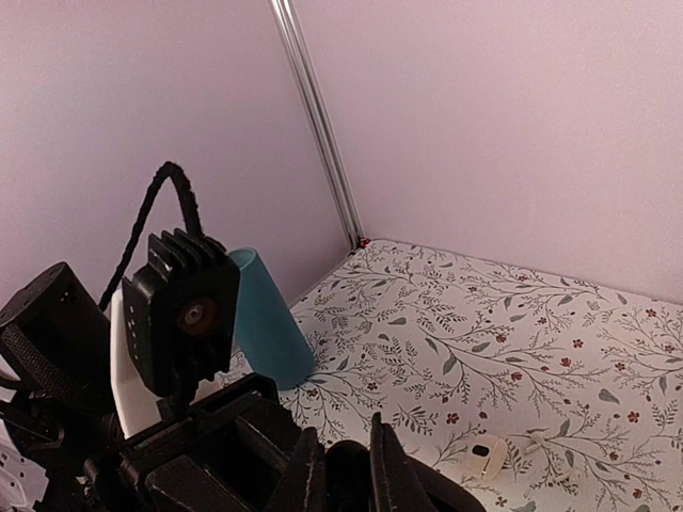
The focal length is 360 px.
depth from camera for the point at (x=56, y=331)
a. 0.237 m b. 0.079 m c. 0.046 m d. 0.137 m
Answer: d. 0.137 m
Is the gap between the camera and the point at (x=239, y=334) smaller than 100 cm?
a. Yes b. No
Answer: a. Yes
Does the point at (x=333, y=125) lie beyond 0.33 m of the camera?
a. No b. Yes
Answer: b. Yes
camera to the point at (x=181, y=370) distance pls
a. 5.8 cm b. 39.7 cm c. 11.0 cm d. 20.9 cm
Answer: c. 11.0 cm
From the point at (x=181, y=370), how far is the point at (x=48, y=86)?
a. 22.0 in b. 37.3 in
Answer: a. 22.0 in
